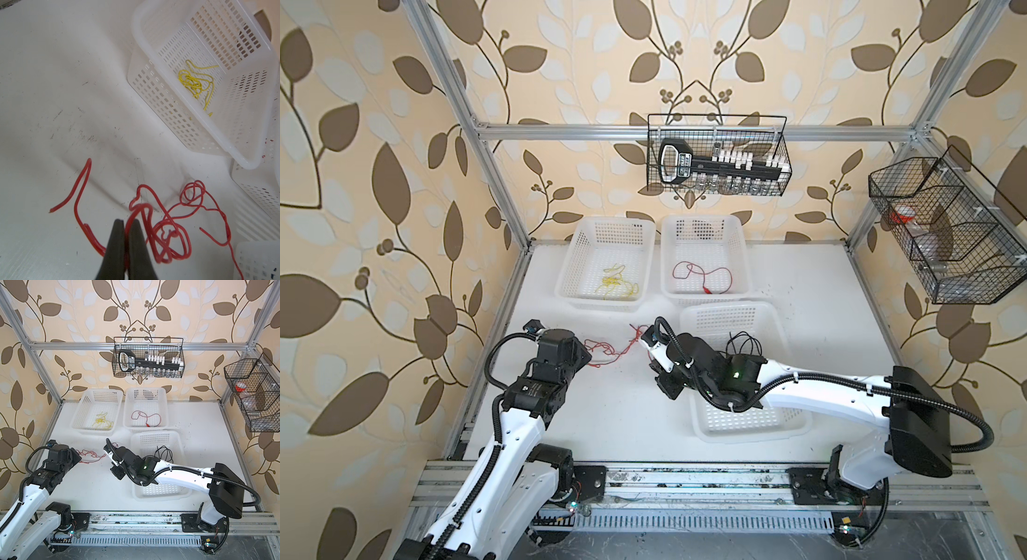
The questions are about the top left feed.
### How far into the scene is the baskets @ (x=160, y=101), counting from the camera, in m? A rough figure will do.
0.26 m

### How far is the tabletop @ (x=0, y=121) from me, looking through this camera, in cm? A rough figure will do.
18 cm

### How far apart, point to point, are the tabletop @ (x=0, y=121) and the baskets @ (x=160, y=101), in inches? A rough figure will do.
9 in

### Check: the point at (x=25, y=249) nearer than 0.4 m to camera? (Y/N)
Y

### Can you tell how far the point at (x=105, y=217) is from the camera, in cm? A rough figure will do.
22 cm

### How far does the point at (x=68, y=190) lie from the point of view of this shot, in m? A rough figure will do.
0.20 m

